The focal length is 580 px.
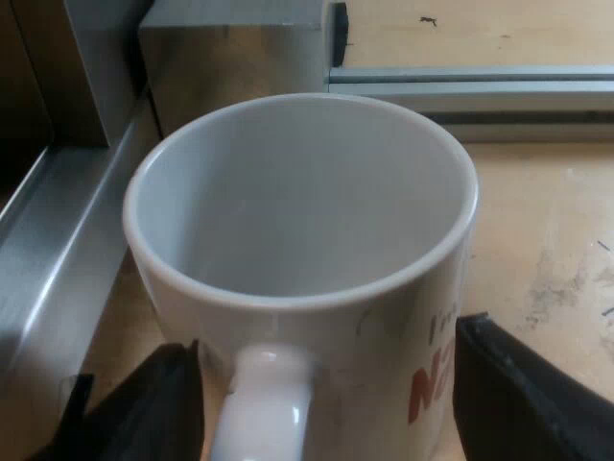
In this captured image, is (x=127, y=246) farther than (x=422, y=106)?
No

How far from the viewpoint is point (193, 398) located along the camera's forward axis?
0.112 m

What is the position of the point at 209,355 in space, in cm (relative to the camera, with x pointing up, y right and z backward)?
(-2.6, -2.4, -13.1)

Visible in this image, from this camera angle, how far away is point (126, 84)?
0.795 feet

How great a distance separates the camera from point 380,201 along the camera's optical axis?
179mm

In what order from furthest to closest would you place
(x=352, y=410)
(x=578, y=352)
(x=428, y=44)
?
(x=428, y=44) → (x=578, y=352) → (x=352, y=410)

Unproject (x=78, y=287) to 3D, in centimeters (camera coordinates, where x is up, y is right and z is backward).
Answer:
(-1.5, -7.6, -18.9)

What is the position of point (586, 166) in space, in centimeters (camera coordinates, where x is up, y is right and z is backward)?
(3.7, 13.5, -29.5)

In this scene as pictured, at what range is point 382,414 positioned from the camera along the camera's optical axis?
0.144 metres

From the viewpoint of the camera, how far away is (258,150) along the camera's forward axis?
17.3 centimetres

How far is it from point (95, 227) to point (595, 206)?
8.51 inches

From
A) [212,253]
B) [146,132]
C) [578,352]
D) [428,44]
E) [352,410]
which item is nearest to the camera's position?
[352,410]

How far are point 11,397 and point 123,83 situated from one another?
0.135m

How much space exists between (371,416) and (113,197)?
13.1cm

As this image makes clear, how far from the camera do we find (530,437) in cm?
8.7

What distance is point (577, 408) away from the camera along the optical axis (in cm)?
8.1

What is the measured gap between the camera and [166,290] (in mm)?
125

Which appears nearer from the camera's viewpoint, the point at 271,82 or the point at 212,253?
the point at 212,253

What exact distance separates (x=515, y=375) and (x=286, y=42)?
191 millimetres

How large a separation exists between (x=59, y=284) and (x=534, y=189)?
0.214 m

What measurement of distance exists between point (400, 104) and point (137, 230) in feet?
0.665

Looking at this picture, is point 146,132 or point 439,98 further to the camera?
point 439,98

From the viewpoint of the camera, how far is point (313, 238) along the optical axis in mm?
198
